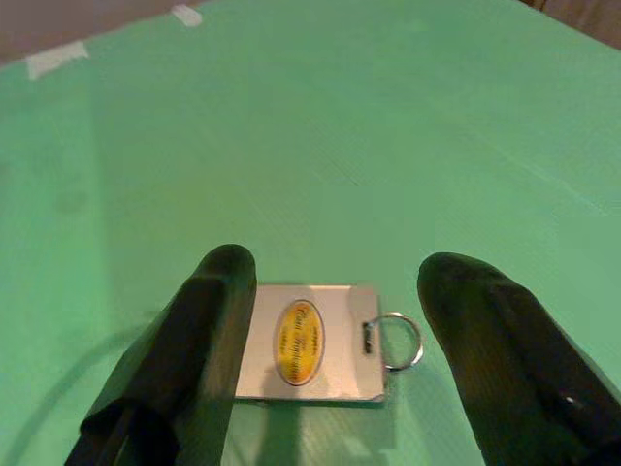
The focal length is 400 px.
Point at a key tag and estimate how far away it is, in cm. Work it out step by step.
Location: (309, 342)
Edge pixels: (329, 400), (330, 285)
Apparent span = √((330 - 329)² + (400 - 285)²) = 115 px
Real span ≈ 5.2 cm
Depth = focal length · real span / apparent span = 400 · 5.2 / 115 = 18.1 cm
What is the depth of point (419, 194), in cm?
22.4
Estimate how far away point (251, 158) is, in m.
0.25
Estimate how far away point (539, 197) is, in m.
0.22
